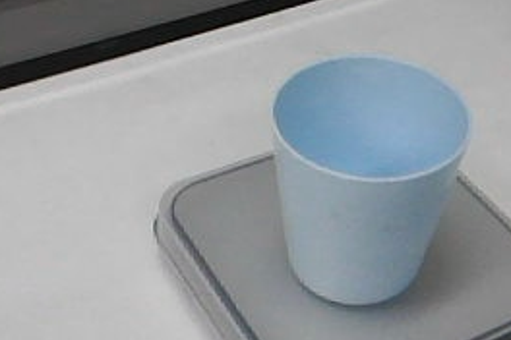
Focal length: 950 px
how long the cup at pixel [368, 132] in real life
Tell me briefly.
Approximately 100 millimeters.
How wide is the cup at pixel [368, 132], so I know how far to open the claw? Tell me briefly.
Best guess: 66 millimeters.
